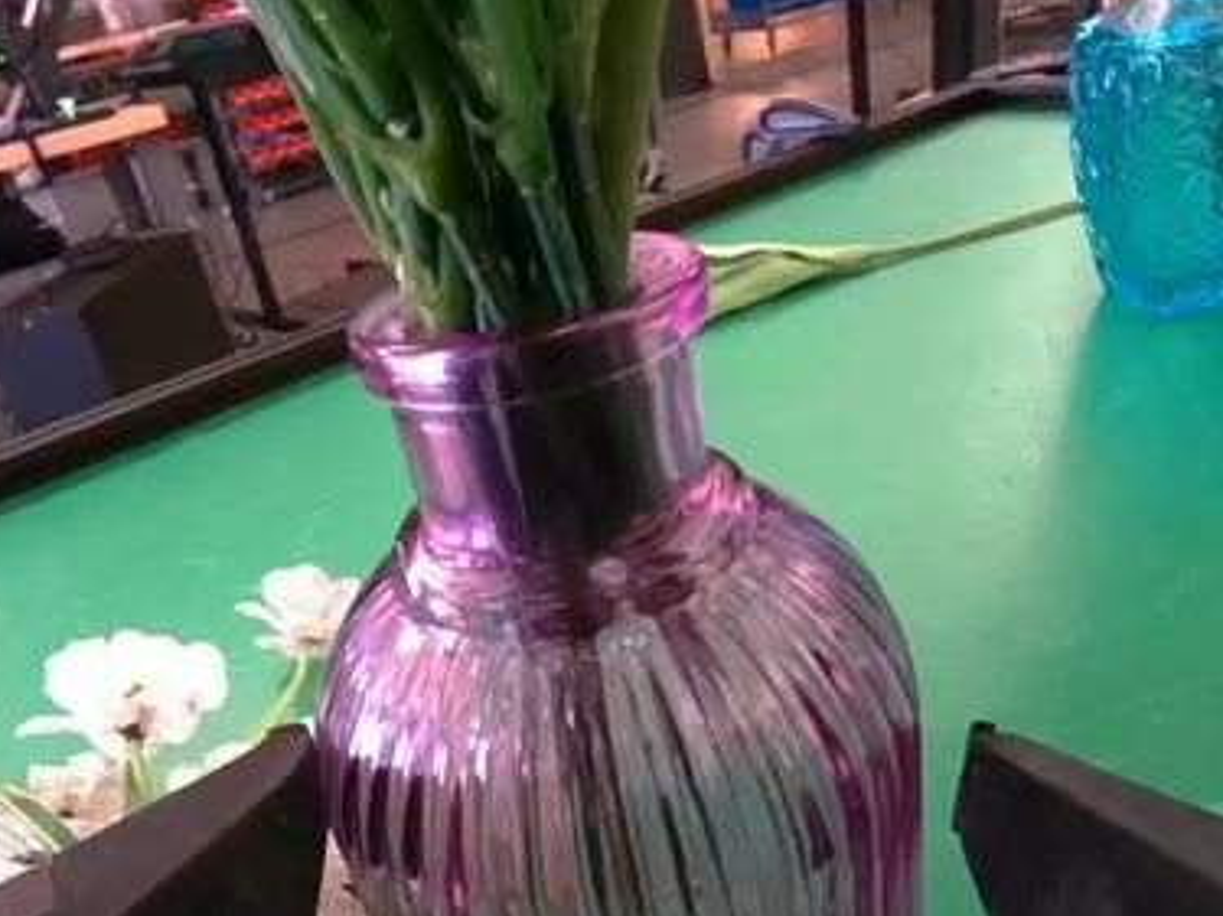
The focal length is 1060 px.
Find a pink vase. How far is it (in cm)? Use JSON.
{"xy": [618, 738], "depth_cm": 8.8}
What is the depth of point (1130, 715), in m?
0.211
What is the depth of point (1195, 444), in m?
0.293
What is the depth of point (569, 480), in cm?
8.8
